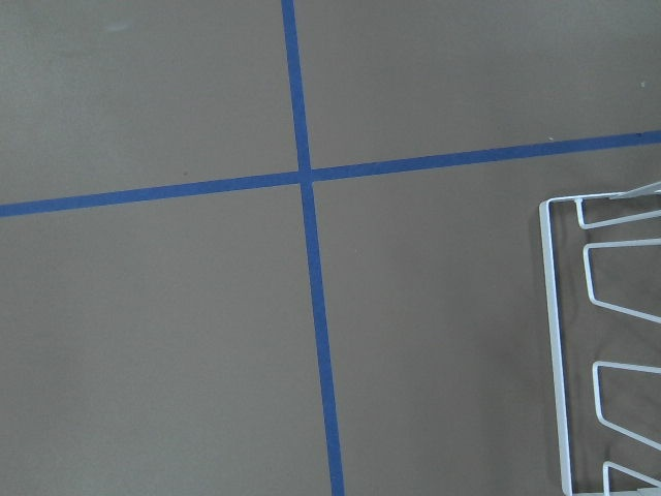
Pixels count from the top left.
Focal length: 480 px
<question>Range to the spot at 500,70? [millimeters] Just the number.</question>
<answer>392</answer>
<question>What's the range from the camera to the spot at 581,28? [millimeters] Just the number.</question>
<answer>391</answer>
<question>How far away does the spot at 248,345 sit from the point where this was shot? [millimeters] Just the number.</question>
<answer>389</answer>
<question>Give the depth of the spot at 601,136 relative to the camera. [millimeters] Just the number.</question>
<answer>385</answer>
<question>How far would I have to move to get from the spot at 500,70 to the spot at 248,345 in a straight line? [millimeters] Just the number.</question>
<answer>304</answer>
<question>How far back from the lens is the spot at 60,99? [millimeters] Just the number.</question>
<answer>406</answer>
